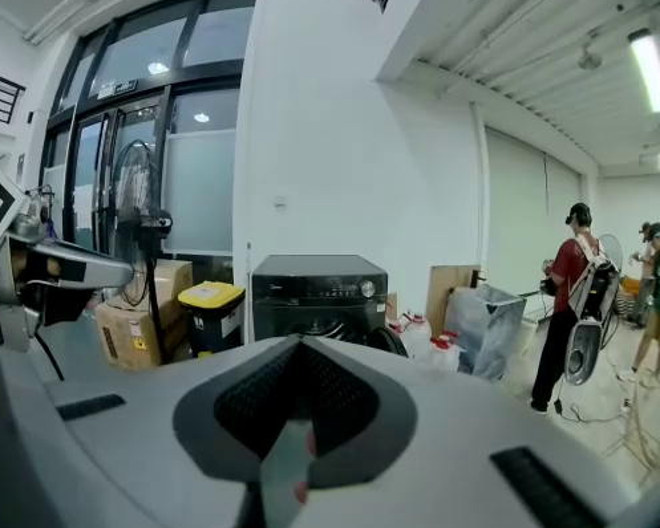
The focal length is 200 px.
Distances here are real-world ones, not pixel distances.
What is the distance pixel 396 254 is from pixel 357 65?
69.11 inches

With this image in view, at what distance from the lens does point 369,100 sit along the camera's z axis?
140.6cm

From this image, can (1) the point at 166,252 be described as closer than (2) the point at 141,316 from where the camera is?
No

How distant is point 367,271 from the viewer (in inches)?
35.97

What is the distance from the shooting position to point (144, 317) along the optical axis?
92.4 centimetres

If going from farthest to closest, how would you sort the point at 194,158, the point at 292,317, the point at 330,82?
the point at 194,158 → the point at 330,82 → the point at 292,317

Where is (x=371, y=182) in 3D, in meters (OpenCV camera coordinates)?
(0.347, -0.655, 1.546)

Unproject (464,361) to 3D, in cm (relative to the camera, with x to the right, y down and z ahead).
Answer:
(112.5, 82.5, 148.7)

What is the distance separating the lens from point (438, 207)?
169.8 cm

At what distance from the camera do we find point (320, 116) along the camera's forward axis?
1373 millimetres

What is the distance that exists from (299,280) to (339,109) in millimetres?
1474

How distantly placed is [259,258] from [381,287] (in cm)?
101.4

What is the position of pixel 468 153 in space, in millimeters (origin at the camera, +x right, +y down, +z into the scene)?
(1430, -1062, 1666)

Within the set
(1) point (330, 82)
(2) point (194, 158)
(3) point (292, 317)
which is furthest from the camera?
(2) point (194, 158)

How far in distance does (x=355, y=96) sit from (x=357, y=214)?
3.426ft

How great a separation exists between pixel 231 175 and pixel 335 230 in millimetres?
1127

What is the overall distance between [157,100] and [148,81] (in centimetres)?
31.0

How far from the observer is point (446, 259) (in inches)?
71.58

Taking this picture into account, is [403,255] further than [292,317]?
Yes

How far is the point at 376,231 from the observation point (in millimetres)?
1633

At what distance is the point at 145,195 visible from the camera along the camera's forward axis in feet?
4.900

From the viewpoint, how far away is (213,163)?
1591 mm

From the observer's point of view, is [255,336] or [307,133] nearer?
[255,336]
